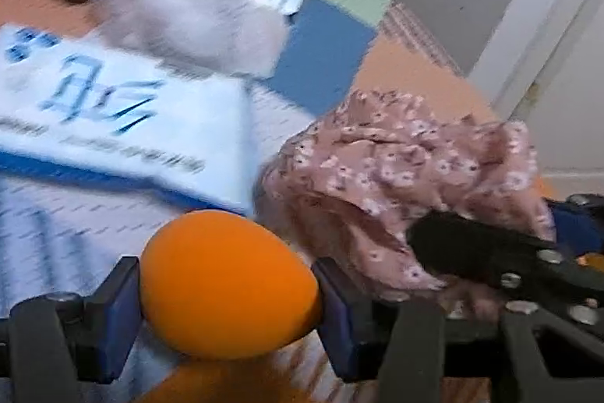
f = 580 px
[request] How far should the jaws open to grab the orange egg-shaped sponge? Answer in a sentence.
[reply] A gripper closing on the orange egg-shaped sponge needs an opening of about 1.8 inches.
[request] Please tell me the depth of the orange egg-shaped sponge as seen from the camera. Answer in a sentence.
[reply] By my estimate, the orange egg-shaped sponge is 5.3 inches from the camera.
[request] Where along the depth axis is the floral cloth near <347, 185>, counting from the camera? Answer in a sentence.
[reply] The floral cloth near <347, 185> is at a depth of 7.1 inches.
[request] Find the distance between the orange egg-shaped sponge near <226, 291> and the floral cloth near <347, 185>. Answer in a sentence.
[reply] The real-world distance between the orange egg-shaped sponge near <226, 291> and the floral cloth near <347, 185> is approximately 2.5 inches.
